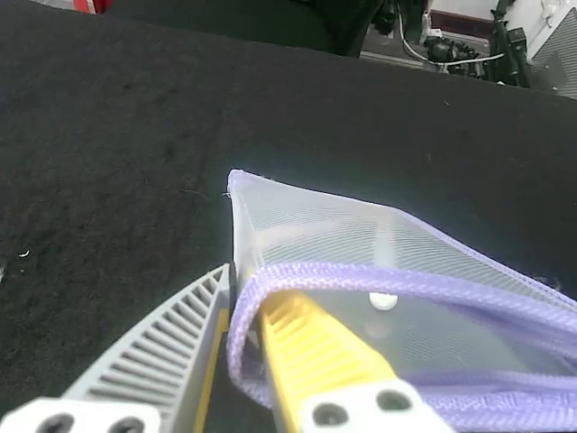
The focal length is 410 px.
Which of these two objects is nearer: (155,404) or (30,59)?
(155,404)

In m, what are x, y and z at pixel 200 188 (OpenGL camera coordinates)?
(-0.056, 0.016, -0.298)

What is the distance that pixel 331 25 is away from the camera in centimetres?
69.0

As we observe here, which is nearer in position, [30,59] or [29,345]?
[29,345]

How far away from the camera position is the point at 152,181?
297mm

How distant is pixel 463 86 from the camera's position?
0.375m

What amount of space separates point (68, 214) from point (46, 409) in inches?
9.19

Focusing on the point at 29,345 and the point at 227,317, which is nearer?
the point at 227,317

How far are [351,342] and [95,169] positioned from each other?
261 mm

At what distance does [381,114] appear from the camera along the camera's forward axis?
35.0 centimetres

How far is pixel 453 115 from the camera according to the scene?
14.01 inches

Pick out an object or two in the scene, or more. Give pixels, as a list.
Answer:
- pouch (379, 271)

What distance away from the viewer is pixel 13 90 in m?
0.320

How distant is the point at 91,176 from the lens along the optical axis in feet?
0.962

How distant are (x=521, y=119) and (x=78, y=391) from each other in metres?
0.397

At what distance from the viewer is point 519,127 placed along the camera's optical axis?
14.03 inches

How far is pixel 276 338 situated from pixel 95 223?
0.216 metres

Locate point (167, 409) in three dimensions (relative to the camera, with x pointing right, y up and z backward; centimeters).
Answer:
(-2.1, -3.7, -7.7)
